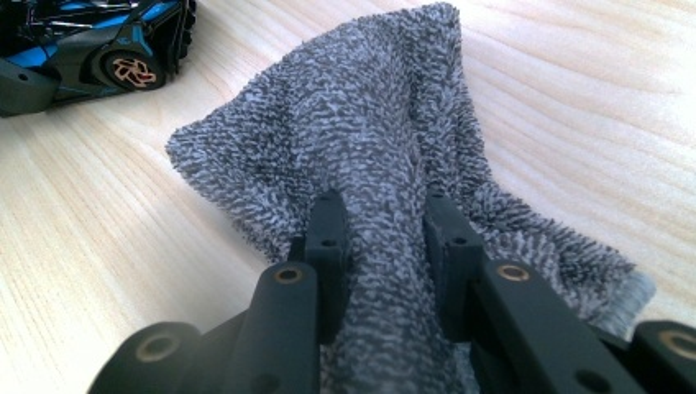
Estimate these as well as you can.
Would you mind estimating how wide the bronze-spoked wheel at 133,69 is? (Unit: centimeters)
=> ~2.3 cm
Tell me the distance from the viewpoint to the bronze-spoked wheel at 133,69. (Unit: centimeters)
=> ~15.2 cm
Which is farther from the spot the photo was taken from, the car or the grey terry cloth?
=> the car
